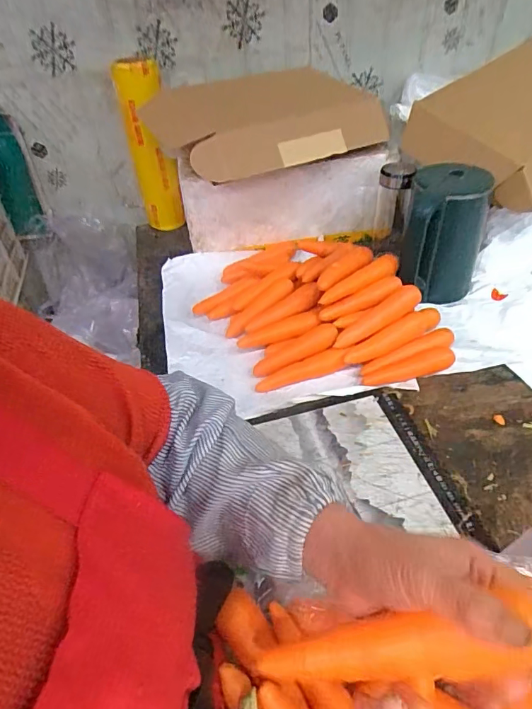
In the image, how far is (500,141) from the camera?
0.863 metres

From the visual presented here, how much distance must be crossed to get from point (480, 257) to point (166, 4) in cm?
80.7

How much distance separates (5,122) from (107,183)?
0.234m

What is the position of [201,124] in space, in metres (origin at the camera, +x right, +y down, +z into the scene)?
(-0.128, -0.459, 0.906)

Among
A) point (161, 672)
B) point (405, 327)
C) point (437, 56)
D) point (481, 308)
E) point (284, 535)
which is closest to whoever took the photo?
point (161, 672)

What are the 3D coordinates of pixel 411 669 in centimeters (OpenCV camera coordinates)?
(8.2, 17.9, 25.7)

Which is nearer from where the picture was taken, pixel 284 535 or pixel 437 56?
pixel 284 535

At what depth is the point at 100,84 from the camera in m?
0.960

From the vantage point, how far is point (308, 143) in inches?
32.10

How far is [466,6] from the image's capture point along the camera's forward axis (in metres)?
0.993

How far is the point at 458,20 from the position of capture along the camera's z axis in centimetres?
102.7

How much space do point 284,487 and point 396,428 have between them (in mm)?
358

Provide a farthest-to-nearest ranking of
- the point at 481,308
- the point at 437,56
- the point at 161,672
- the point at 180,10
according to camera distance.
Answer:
the point at 437,56, the point at 180,10, the point at 481,308, the point at 161,672

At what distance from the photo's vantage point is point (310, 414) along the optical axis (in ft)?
2.211

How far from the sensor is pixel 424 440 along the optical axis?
25.15 inches

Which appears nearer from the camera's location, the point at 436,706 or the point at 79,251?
the point at 436,706

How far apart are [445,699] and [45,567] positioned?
0.225 meters

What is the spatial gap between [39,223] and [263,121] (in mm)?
610

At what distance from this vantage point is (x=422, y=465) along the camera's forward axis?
0.599m

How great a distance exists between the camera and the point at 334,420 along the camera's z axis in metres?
0.663

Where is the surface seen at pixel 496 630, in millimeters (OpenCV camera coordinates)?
(109, 131, 215)

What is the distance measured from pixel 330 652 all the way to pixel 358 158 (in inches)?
33.84

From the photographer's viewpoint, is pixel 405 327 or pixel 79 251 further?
pixel 79 251
